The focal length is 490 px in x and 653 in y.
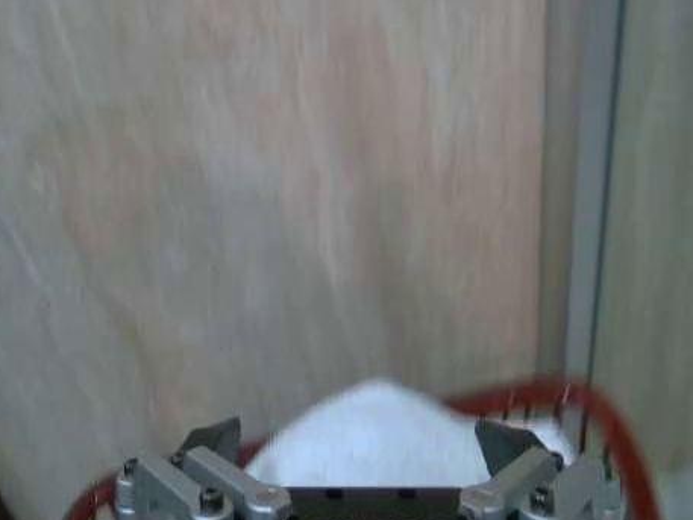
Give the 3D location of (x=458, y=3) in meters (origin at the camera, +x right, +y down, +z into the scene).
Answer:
(0.078, -0.134, 0.345)

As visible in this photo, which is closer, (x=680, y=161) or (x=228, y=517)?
(x=228, y=517)

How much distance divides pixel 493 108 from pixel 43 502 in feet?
1.54

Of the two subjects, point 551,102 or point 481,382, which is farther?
point 481,382

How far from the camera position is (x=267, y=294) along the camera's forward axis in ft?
1.31

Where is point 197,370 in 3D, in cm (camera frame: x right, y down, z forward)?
(-12.6, 7.0, 41.3)

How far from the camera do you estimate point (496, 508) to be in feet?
0.41

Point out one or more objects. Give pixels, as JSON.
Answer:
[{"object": "towel", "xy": [375, 435]}]

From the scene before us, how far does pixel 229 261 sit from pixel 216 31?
129mm

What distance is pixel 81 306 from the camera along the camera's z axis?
14.66 inches

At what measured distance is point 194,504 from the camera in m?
0.13

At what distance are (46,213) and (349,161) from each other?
0.22 metres

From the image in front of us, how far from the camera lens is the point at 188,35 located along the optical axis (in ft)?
1.04

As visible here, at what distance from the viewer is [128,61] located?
31.6 cm

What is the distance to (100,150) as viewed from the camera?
33.3cm

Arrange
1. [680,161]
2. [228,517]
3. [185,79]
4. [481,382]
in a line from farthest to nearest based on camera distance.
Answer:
1. [481,382]
2. [680,161]
3. [185,79]
4. [228,517]

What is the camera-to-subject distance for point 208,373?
41.6 centimetres

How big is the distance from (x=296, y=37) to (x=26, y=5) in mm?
166
